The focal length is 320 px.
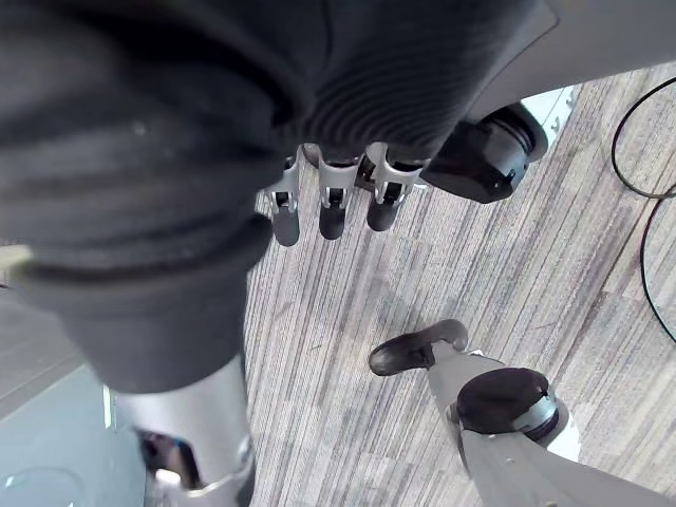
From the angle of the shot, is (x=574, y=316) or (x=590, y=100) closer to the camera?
(x=590, y=100)

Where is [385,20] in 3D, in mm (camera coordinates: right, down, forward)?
(8, -35, 45)

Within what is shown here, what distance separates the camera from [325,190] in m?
0.162

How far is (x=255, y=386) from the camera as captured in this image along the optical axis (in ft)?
2.106

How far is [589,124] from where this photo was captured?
482 mm

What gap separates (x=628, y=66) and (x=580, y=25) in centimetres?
4.0

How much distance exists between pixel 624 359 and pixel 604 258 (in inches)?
8.27

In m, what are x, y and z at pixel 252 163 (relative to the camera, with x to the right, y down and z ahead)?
(-0.012, -0.016, 0.050)

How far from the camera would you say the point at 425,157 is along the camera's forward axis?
92mm

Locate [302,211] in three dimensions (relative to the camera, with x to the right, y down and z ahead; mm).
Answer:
(-46, -93, 542)

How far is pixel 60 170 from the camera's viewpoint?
0.116ft

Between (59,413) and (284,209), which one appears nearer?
(284,209)

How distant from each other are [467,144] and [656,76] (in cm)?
51.3

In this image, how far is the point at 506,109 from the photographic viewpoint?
202 mm

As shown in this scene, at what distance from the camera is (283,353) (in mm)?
618

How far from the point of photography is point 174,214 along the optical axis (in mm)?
44

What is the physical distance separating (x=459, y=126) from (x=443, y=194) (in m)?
0.336

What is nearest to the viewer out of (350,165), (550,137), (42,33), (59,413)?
(42,33)

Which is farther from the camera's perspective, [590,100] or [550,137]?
[590,100]

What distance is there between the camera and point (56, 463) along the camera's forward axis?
0.415 metres

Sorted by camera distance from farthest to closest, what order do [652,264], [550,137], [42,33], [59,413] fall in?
[652,264] > [59,413] > [550,137] > [42,33]

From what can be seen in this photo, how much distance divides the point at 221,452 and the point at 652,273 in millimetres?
752

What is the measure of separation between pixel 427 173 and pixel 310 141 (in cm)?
19.2
